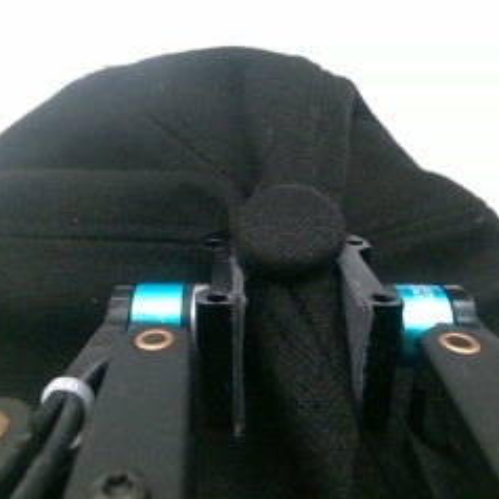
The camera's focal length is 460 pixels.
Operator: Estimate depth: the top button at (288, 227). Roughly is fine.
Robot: 10cm.
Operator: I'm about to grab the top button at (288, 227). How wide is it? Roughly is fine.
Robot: 2cm.
